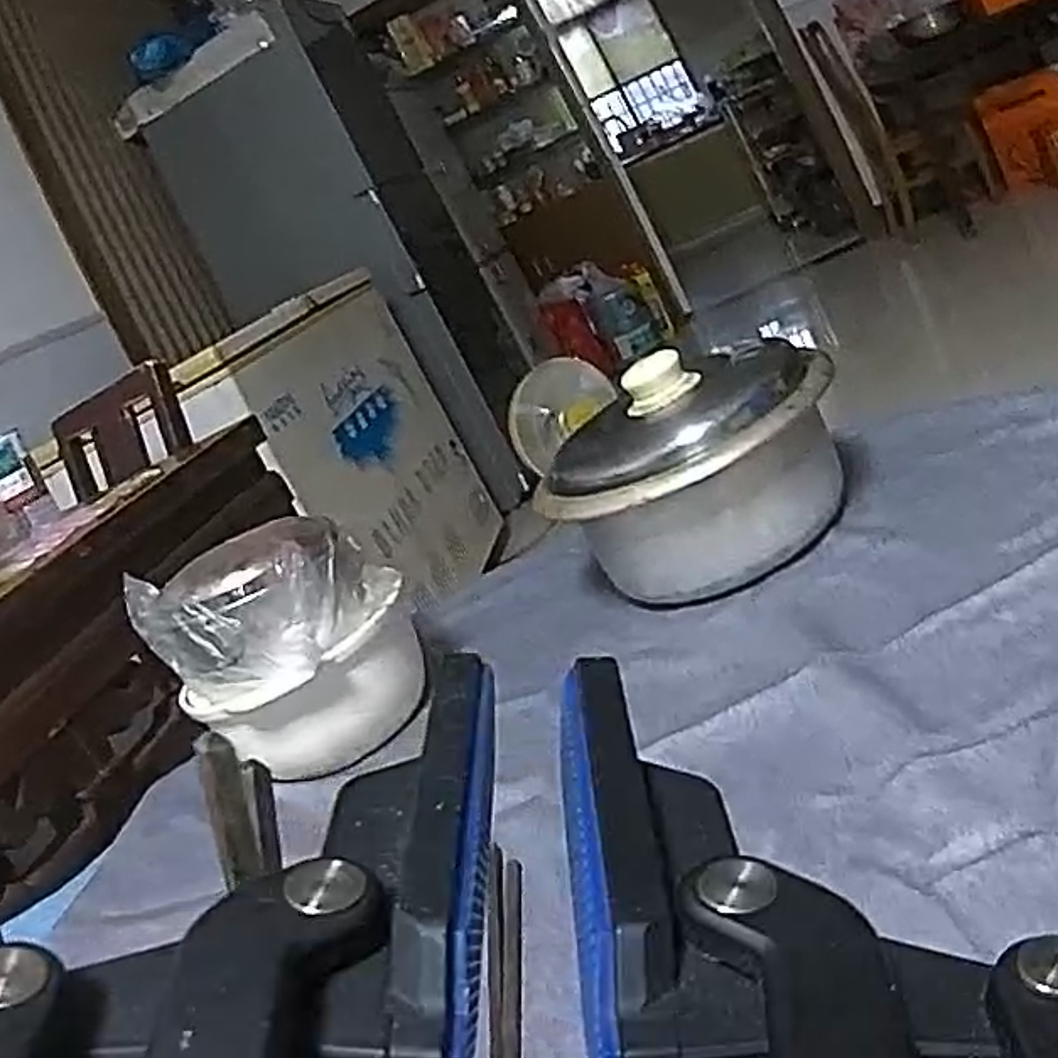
Query: Is the aluminium pot at pixel <706, 483> too wide to be grasped by fingers that can open only to 10 inches? Yes or no?
Result: no
Query: To sit in the horizontal centre of the image, should the aluminium pot at pixel <706, 483> move right or left?
Result: left
